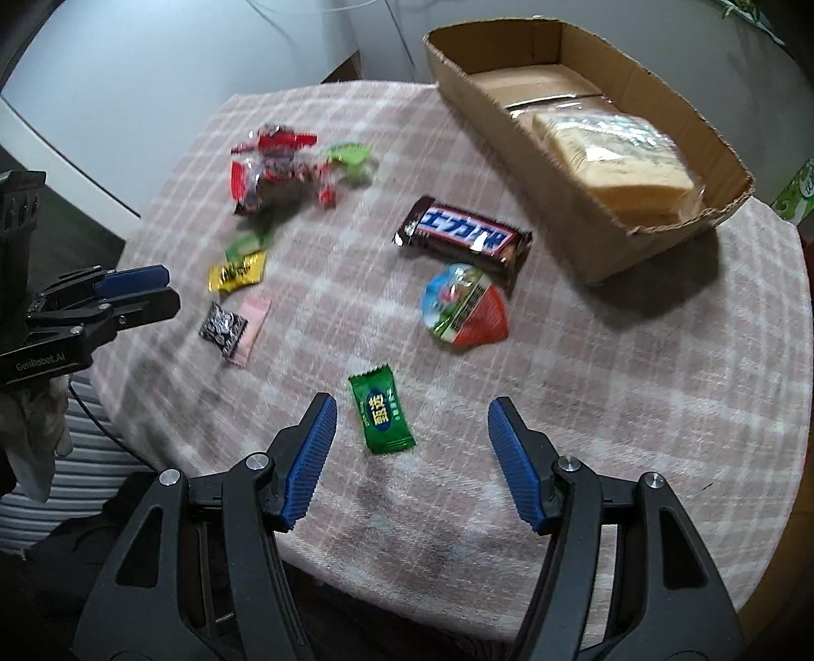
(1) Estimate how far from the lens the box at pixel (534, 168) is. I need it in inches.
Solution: approximately 5.8 inches
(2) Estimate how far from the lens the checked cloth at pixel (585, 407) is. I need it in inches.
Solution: approximately 5.7 inches
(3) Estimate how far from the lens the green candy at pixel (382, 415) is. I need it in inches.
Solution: approximately 6.3 inches
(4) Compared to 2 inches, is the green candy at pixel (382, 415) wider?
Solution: no
